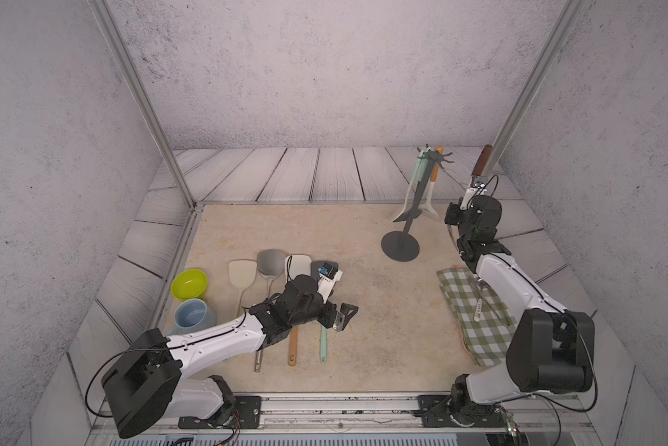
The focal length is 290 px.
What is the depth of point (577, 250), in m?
0.764
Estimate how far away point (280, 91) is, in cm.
92.3
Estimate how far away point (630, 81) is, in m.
0.627
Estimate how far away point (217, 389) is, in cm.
64.2
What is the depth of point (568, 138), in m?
0.783
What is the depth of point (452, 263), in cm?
104.6
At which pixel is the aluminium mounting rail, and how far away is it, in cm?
(288, 420), 73.8 cm
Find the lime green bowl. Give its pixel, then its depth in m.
(189, 283), 0.978 m
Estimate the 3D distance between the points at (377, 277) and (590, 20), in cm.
87.0
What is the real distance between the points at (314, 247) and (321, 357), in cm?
38.9
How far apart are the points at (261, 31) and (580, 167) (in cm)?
90.7
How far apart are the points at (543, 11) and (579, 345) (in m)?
0.832
